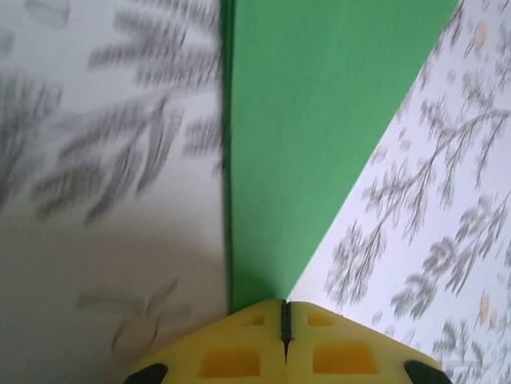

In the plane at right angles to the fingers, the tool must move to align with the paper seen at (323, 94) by 0.4 inches to the right and 2.0 inches up.
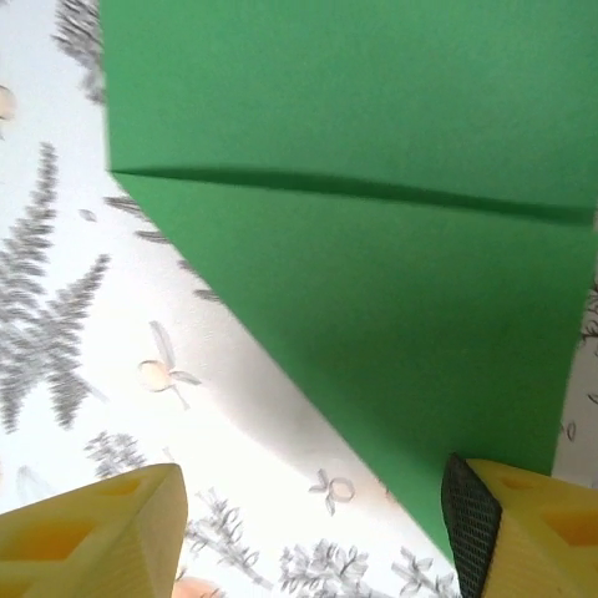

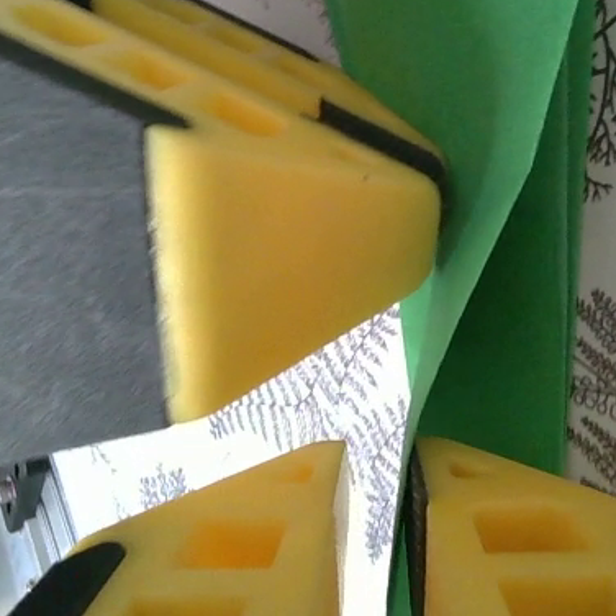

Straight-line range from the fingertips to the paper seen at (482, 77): 2.3 inches.
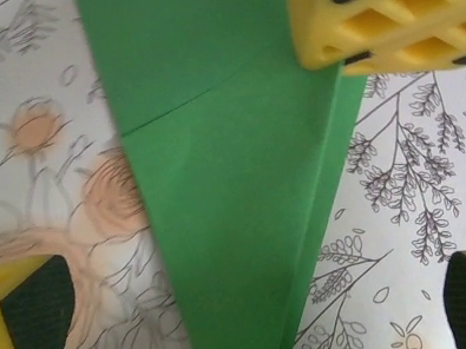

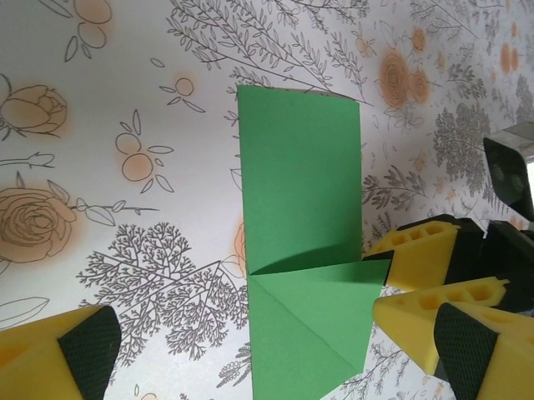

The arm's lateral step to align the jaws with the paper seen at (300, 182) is 0.6 inches to the right.
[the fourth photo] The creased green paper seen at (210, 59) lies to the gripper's left.
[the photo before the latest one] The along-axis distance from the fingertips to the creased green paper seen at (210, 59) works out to 2.7 inches.
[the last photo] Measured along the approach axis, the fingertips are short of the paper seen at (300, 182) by 4.3 inches.
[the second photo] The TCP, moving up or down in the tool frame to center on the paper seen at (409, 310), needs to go 1.2 inches up.
